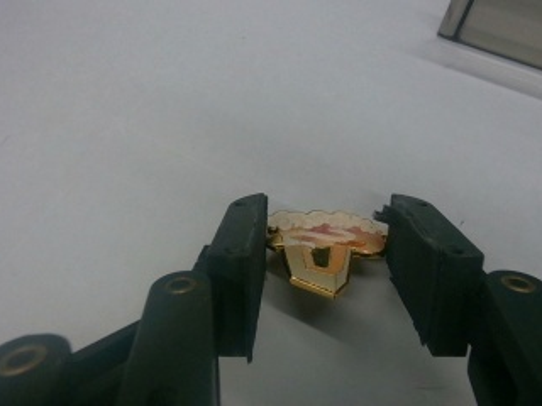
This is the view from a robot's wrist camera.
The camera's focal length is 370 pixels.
* **distance camera to the surface at column 51, row 26:** 16.3 centimetres
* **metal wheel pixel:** not visible
* **the small gold pin at column 326, row 246 to the surface at column 188, row 254 straight line:** 4.8 centimetres
* **the surface at column 446, row 203 → the surface at column 56, row 266 length:** 12.5 centimetres
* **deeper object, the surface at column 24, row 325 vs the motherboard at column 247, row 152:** can't see any motherboard
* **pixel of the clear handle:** can't see any clear handle
